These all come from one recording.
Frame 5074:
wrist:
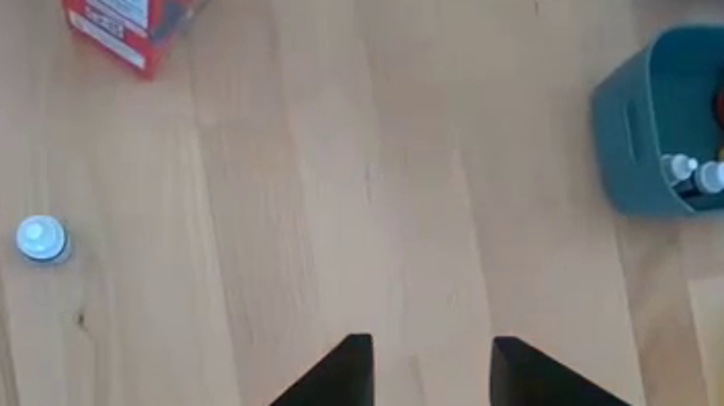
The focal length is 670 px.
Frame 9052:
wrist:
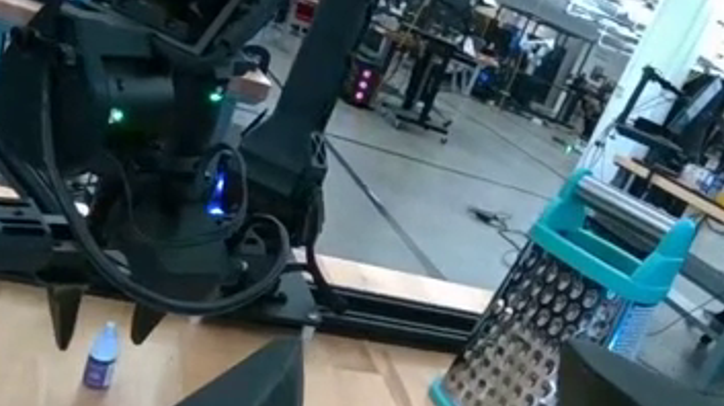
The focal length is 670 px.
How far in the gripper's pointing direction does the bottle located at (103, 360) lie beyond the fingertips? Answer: Approx. 31 cm.
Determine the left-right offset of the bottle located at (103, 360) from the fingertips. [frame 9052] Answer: Should be 20 cm to the left.
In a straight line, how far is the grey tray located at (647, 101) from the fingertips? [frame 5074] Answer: approx 29 cm
